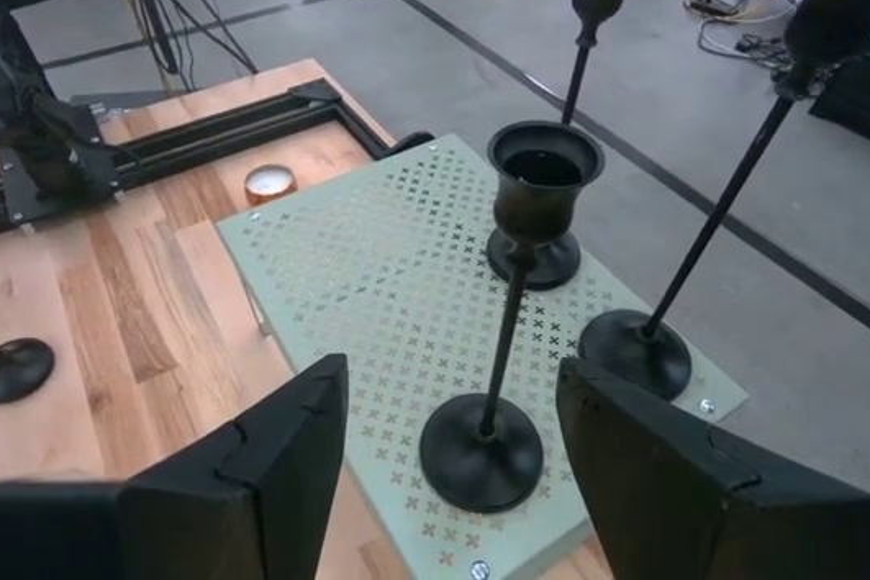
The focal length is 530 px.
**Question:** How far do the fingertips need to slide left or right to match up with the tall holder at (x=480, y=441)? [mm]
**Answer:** right by 31 mm

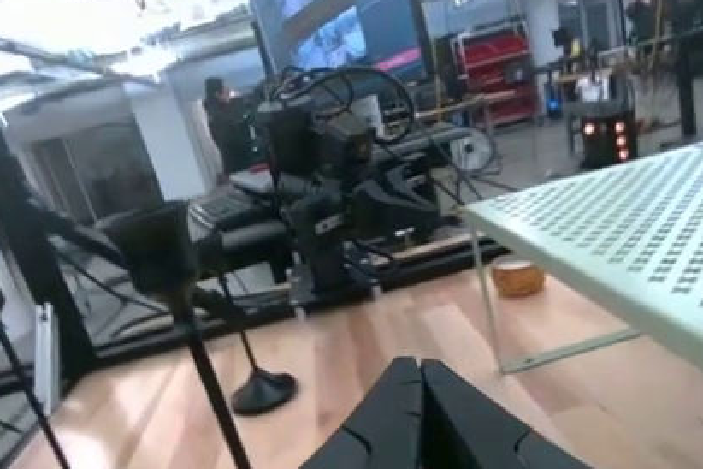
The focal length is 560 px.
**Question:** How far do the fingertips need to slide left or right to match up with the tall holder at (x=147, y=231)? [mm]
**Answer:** left by 82 mm

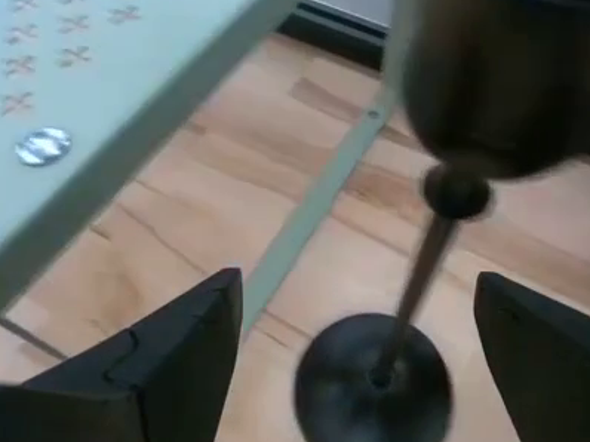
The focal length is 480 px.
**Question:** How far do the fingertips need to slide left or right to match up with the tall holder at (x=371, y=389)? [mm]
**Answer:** right by 14 mm

